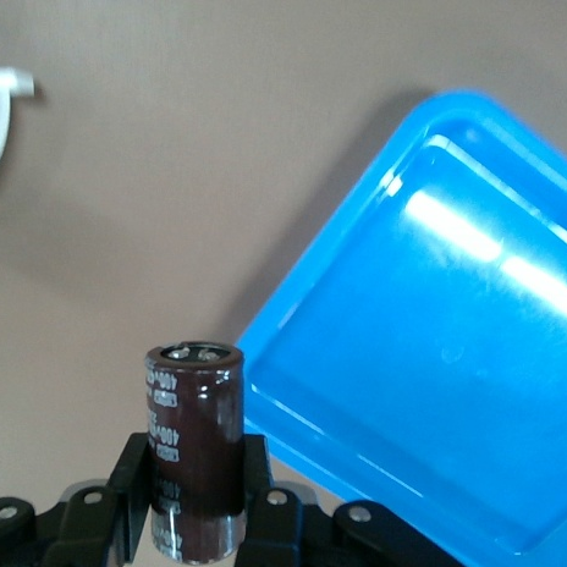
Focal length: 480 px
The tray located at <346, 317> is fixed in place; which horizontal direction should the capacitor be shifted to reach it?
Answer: right
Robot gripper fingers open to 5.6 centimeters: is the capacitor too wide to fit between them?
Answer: no
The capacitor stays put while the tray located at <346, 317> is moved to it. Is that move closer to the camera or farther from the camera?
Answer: closer
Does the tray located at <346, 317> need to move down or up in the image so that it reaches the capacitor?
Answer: down
